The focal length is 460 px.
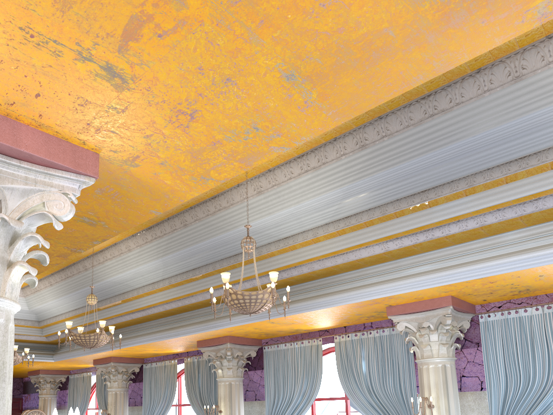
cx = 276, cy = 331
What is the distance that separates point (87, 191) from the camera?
3.15 metres

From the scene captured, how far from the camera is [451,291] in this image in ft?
21.4

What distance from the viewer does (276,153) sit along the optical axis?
9.07ft

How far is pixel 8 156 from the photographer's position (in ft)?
7.92

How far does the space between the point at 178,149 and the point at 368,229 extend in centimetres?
403

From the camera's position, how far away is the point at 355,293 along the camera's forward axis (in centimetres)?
694

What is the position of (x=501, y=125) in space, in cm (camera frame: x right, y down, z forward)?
(226, -208, 465)

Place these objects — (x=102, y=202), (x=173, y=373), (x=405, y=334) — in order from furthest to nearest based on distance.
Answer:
(x=173, y=373) → (x=405, y=334) → (x=102, y=202)

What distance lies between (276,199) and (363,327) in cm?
345

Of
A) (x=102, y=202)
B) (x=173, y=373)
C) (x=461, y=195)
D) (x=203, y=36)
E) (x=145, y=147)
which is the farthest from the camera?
(x=173, y=373)

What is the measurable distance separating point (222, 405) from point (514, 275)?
6.44 metres

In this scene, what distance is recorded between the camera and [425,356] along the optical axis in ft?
23.6

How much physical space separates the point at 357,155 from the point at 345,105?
11.3 ft

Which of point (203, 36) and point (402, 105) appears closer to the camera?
point (203, 36)

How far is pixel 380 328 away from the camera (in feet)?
28.1

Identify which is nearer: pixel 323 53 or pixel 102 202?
pixel 323 53

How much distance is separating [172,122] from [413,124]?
3.56 meters

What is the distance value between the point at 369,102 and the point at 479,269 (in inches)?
160

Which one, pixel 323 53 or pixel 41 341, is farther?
pixel 41 341

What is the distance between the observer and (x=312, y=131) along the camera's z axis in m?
2.55

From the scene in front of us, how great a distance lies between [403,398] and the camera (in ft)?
26.9

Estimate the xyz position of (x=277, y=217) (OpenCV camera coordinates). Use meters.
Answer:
(0.01, -1.67, 6.75)

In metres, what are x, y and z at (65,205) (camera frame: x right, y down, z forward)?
(-1.18, -0.71, 2.59)
